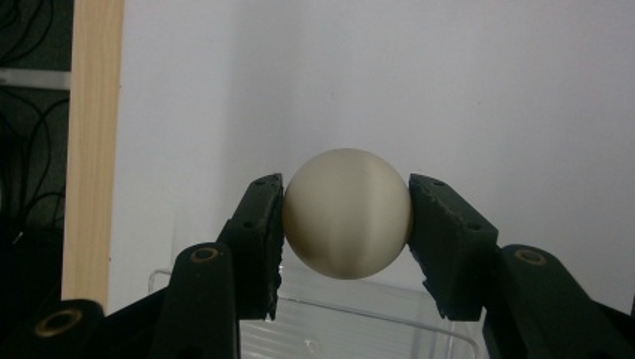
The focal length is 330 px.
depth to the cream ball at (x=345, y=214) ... 8cm
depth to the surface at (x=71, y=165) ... 42cm
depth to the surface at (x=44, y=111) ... 135cm
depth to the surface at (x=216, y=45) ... 33cm
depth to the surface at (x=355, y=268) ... 8cm
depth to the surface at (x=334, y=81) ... 31cm
